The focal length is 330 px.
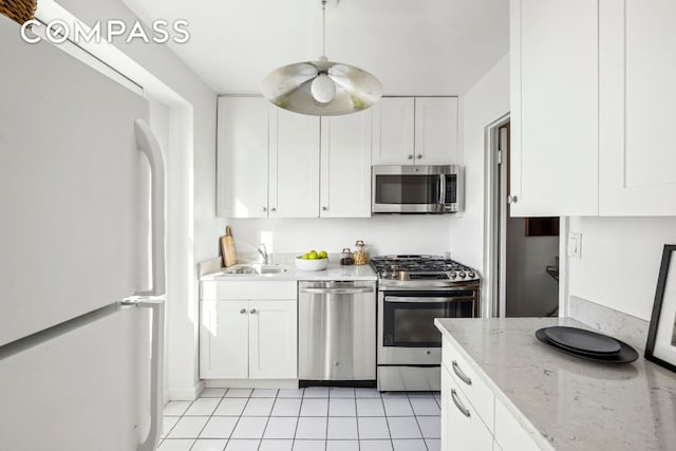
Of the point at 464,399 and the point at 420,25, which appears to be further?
the point at 420,25

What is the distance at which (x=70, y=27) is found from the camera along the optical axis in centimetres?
140

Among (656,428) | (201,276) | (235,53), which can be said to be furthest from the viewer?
(201,276)

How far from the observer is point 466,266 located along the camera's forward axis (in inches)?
108

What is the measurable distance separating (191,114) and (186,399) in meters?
2.10

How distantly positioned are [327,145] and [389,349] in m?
1.75

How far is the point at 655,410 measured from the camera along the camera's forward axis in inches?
31.0

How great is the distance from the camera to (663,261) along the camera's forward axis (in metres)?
1.03

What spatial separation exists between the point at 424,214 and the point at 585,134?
2.15 meters

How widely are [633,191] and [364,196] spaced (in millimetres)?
2126

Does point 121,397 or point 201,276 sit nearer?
point 121,397

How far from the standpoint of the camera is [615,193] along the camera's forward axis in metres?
0.89

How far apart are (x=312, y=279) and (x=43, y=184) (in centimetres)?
206

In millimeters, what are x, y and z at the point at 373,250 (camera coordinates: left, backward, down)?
(-342, -3199, 245)

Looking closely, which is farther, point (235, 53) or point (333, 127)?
point (333, 127)

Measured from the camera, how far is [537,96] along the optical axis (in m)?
1.22

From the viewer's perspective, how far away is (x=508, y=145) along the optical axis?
2.49 metres

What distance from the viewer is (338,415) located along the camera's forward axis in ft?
7.34

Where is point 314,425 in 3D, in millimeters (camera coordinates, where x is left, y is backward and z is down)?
(153, -2131, 1287)

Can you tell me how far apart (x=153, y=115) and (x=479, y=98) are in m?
2.35

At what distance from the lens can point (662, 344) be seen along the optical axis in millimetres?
1016

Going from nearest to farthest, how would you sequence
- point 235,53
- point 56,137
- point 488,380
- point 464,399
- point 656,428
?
point 56,137
point 656,428
point 488,380
point 464,399
point 235,53

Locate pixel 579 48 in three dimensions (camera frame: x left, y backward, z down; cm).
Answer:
(-74, -101, -54)
